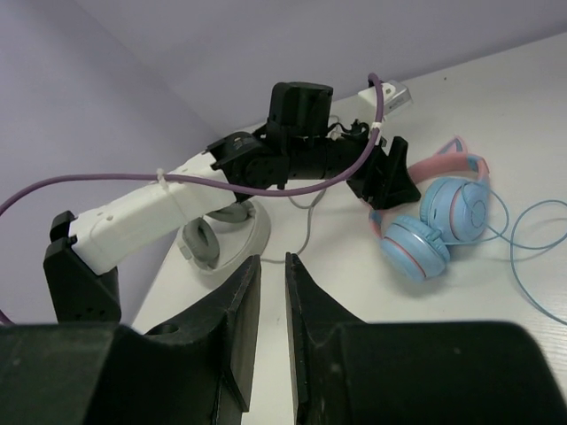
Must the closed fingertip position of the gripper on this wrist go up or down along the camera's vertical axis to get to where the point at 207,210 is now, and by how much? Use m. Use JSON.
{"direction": "up", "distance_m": 0.025}

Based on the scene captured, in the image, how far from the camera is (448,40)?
23.33 inches

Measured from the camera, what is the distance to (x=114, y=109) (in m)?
0.86

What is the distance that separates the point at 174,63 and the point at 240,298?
0.93m

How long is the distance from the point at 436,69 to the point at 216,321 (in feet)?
2.32

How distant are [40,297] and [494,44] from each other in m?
0.99

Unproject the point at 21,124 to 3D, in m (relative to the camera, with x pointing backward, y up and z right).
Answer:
(-0.722, 0.190, -0.550)

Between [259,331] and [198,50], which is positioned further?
[198,50]

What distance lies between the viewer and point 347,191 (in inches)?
24.13

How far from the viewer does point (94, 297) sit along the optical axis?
0.38 metres

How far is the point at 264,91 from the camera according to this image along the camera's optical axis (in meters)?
0.86

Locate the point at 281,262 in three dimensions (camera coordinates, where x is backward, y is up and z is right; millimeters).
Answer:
(-619, -83, -7)

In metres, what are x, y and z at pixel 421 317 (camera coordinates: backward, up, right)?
(-0.423, -0.124, 0.165)

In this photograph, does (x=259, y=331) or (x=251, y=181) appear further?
(x=259, y=331)

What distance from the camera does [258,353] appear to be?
0.54m

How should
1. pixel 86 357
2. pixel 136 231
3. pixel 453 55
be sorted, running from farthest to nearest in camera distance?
pixel 453 55, pixel 136 231, pixel 86 357

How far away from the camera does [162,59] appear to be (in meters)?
0.89

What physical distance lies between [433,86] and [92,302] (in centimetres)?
62.6

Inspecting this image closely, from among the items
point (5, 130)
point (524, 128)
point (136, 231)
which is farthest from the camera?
point (5, 130)

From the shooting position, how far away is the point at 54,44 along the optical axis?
0.77 m

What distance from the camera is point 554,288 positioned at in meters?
0.36

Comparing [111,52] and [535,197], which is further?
[111,52]

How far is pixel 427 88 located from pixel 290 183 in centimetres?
31.3

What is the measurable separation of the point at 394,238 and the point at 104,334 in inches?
16.59

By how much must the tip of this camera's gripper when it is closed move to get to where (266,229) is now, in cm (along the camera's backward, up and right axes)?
(-52.2, -0.9, -3.1)

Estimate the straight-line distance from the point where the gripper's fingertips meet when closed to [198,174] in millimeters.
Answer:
262

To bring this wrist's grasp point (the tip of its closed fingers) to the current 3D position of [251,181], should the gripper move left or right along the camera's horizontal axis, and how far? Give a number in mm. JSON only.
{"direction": "left", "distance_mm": 33}
